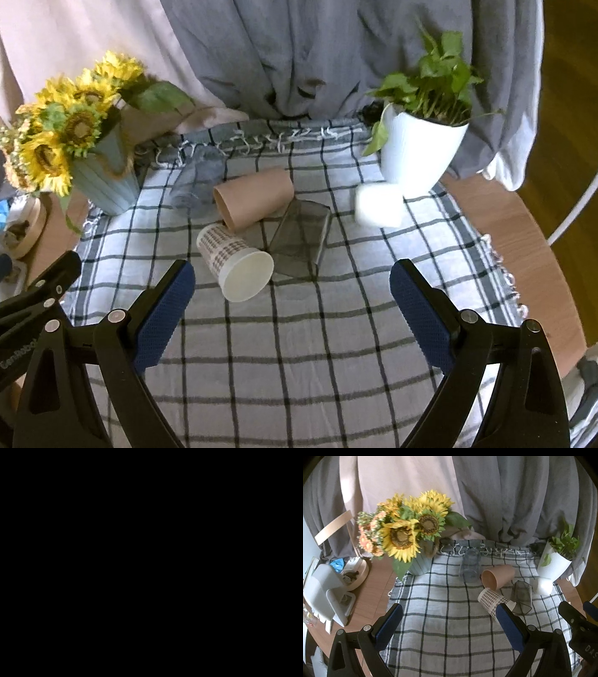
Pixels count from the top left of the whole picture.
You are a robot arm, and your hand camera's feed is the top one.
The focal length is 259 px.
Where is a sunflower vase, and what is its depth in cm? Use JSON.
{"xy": [90, 158], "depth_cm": 30.4}
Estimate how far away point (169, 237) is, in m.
0.382
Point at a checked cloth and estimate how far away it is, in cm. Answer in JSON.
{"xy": [287, 343], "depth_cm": 26.8}
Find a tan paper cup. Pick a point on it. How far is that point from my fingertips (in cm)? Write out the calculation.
Where the fingertips would meet: pixel (292, 259), depth ~ 12.9 cm
Tan paper cup: pixel (254, 198), depth ~ 36.1 cm
Forward = object depth - fingertip depth = 36.1 - 12.9 = 23.2 cm
Right of the fingertips ~ -5.1 cm
Down from the fingertips ~ -2.3 cm
Straight-line distance = sqrt(forward**2 + right**2 + down**2) = sqrt(23.2**2 + (-5.1)**2 + (-2.3)**2) = 23.9 cm
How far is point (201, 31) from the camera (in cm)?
36.0
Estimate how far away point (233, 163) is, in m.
0.491
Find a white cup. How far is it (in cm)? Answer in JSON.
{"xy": [378, 210], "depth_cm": 34.7}
